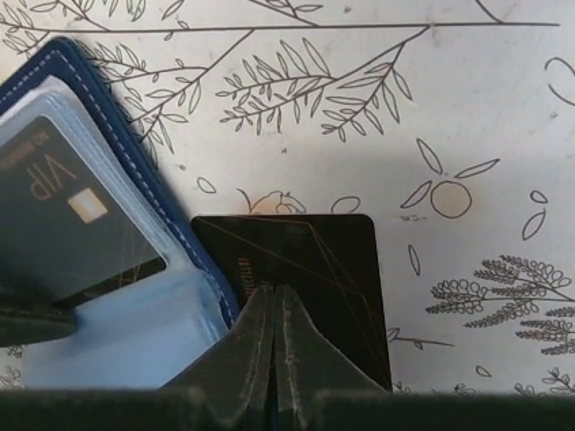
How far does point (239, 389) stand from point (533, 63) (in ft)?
0.278

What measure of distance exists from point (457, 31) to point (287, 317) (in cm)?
6.9

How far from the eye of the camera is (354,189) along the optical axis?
0.132 m

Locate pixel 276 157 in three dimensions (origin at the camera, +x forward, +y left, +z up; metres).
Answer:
(0.136, 0.003, 0.015)

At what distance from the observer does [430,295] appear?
136 mm

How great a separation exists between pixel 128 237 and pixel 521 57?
0.108 m

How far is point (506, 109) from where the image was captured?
112 millimetres

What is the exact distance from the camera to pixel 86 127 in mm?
139

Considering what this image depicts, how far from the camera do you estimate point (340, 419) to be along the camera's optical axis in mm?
32

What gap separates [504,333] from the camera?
13.2cm

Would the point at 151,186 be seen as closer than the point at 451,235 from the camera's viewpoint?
No

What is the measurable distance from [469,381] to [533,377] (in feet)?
0.052

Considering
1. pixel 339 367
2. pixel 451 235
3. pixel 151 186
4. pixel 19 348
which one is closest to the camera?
pixel 339 367

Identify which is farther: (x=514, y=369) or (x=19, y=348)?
(x=19, y=348)

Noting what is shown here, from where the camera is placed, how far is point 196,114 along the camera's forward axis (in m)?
0.140

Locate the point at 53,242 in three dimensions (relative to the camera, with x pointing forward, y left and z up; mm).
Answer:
(159, 70, -8)

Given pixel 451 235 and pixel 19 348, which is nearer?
pixel 451 235

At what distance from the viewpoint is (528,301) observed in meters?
0.127

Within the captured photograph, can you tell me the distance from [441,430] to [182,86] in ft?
0.399

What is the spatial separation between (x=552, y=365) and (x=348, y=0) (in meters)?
0.099

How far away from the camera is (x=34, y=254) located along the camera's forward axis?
0.539ft

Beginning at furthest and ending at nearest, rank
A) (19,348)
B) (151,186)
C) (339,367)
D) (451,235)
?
(19,348) → (151,186) → (451,235) → (339,367)

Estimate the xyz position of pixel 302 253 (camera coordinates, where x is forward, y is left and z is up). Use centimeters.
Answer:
(14.5, -0.4, -1.0)
